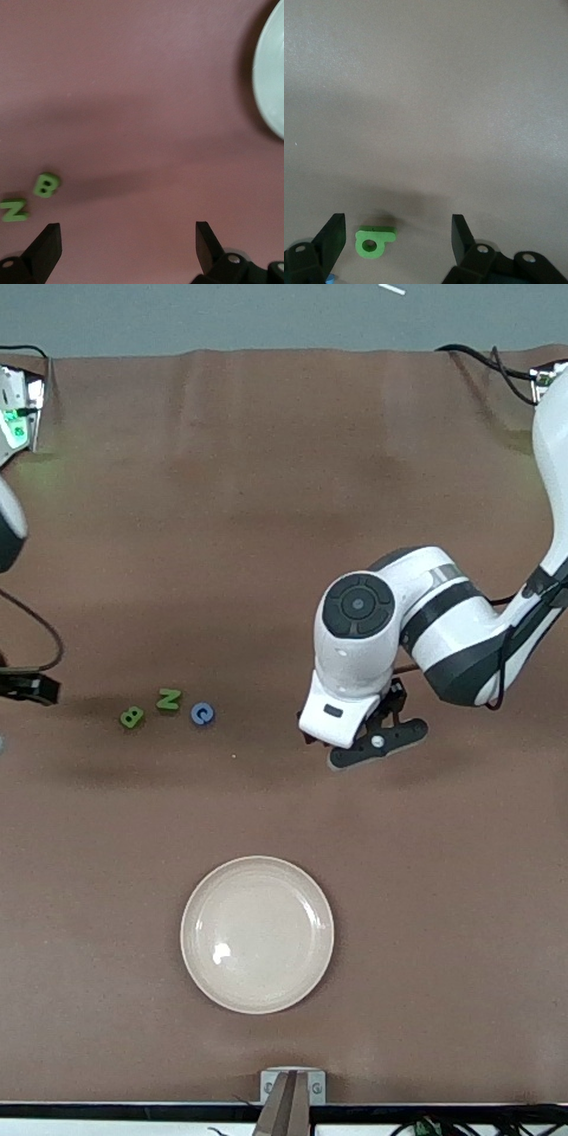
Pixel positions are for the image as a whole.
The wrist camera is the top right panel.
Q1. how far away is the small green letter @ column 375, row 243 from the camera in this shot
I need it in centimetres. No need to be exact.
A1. roughly 19 centimetres

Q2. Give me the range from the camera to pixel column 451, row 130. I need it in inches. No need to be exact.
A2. roughly 7 inches

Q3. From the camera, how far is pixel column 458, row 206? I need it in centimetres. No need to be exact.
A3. roughly 18 centimetres

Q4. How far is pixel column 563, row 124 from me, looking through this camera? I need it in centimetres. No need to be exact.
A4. roughly 18 centimetres

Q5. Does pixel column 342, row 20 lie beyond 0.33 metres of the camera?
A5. nope

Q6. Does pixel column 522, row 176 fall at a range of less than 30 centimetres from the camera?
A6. yep

